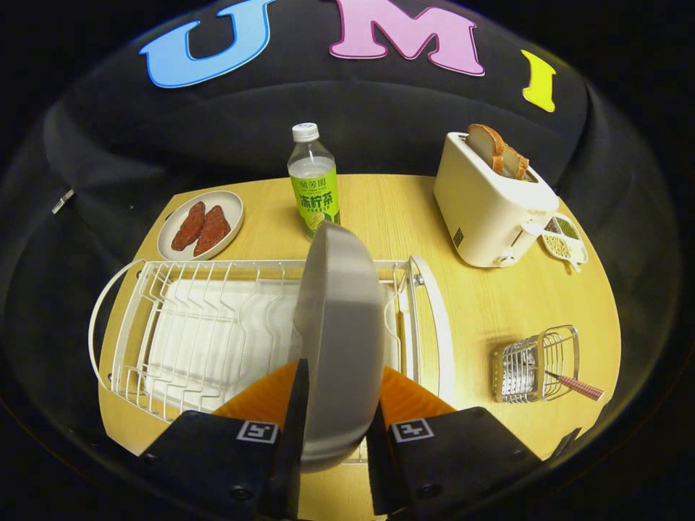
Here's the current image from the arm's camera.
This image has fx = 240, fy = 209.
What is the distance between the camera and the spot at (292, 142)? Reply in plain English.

The spot at (292, 142) has a depth from the camera of 18 inches.

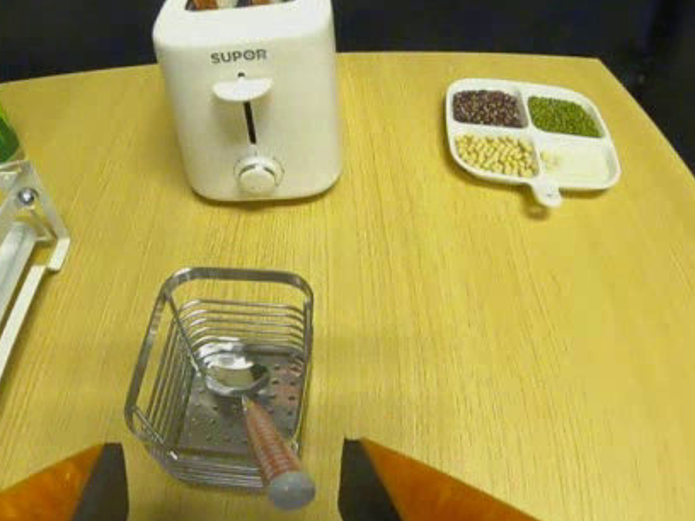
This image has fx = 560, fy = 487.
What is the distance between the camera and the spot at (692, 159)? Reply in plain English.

The spot at (692, 159) has a depth from the camera of 30 inches.

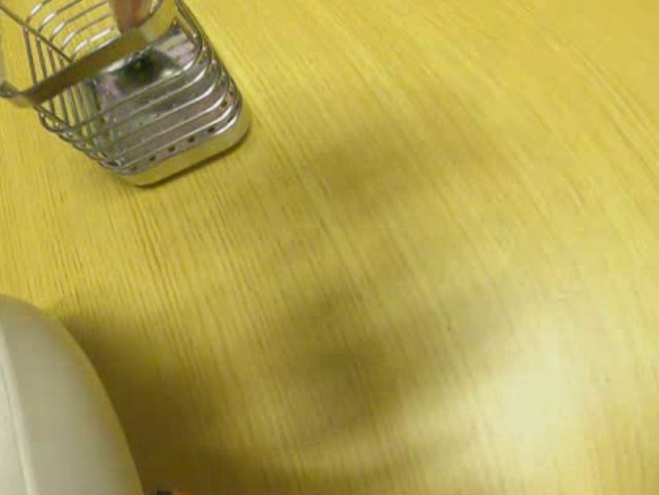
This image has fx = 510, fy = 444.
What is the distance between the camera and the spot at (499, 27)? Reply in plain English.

The spot at (499, 27) has a depth from the camera of 9 inches.

